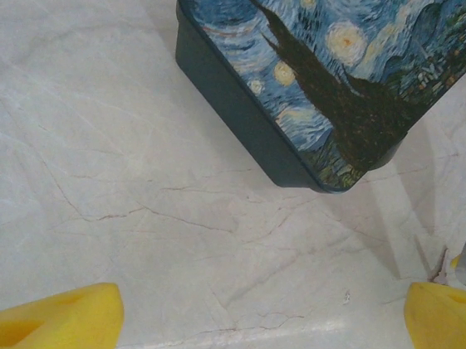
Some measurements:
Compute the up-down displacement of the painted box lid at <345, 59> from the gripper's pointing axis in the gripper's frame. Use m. up by 0.053
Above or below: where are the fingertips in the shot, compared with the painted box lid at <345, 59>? below
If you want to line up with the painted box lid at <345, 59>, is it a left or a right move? right
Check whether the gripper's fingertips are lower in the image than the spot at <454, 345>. no
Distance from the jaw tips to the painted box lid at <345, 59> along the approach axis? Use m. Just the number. 0.110
